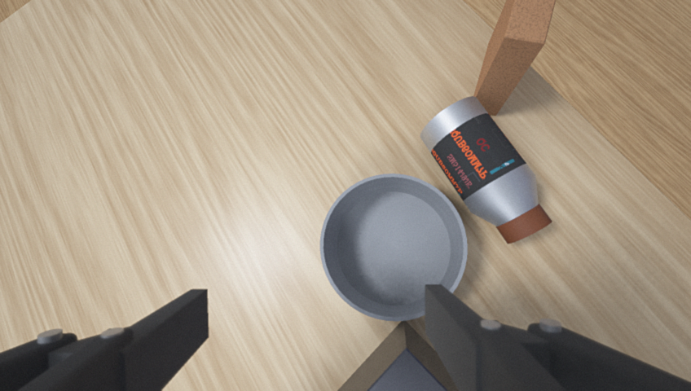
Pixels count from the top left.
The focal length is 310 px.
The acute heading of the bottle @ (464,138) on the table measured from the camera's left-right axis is 61 degrees.
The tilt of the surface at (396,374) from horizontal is 0 degrees.
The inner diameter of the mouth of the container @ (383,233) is 88 millimetres.
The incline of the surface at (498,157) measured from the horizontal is 7 degrees.
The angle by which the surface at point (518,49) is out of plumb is 0 degrees.
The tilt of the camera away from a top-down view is 15 degrees.
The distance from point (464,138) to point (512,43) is 57 millimetres.
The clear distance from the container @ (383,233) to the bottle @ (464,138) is 12 millimetres.
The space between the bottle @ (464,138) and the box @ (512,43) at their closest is 5 millimetres.
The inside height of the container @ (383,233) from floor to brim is 39 millimetres.
